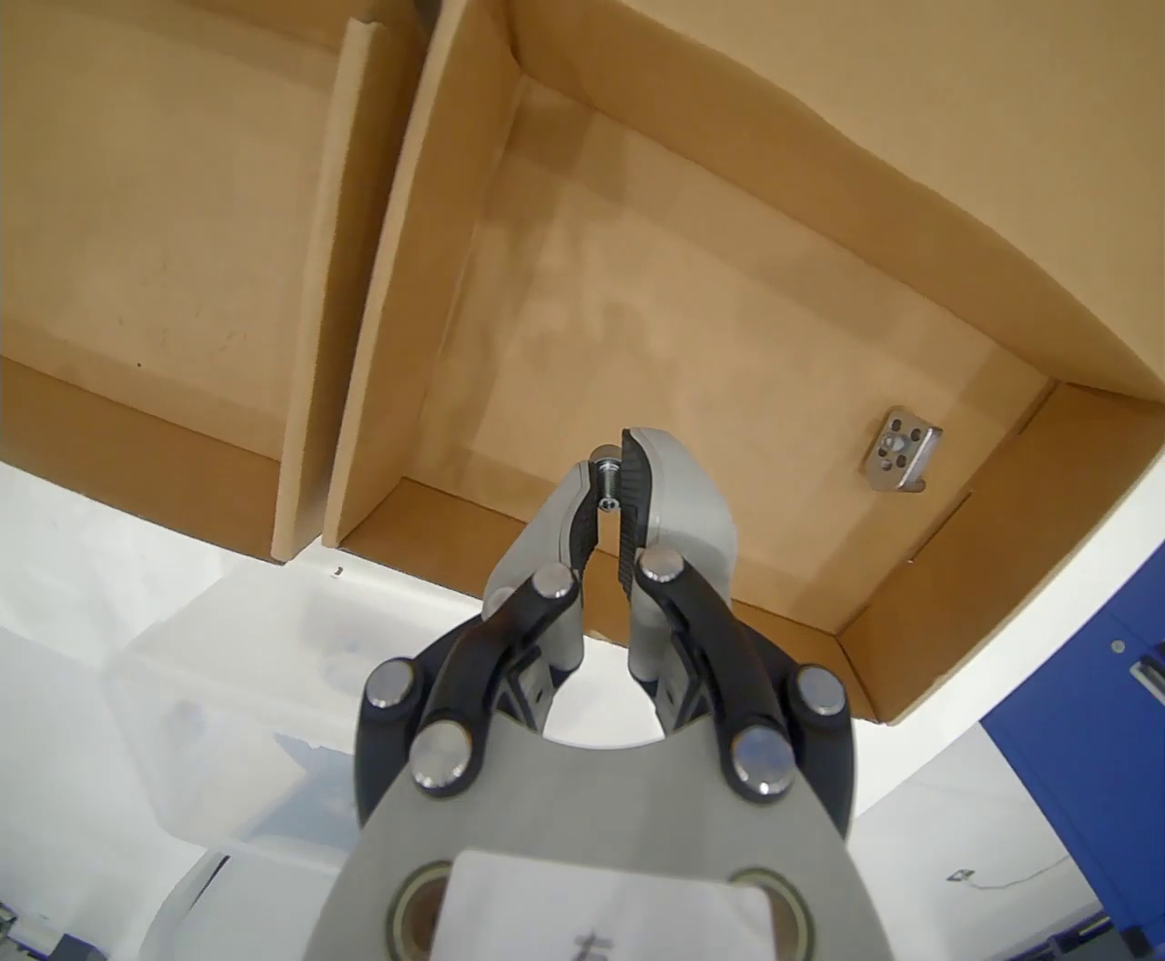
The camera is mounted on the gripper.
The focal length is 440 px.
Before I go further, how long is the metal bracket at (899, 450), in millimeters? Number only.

40

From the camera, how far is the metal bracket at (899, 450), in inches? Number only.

8.7

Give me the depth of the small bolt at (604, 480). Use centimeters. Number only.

12.6

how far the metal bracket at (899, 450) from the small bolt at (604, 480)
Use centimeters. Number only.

17.6

